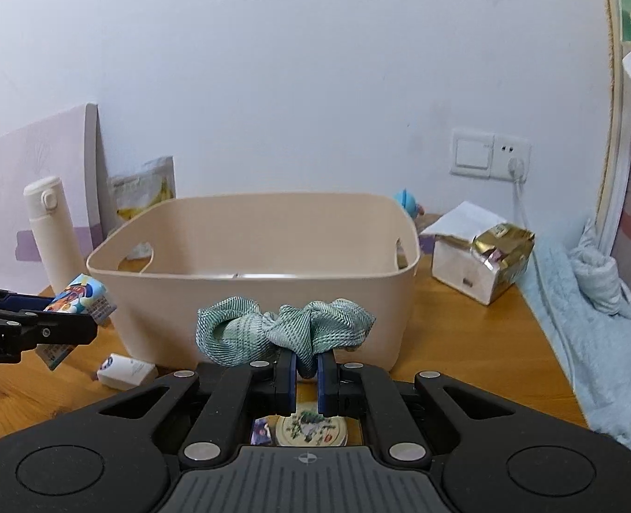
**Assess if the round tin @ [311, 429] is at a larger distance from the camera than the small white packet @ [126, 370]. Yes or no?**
no

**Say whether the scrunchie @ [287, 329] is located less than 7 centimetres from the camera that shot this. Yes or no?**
no

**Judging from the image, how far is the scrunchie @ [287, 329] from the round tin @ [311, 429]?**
~137 millimetres

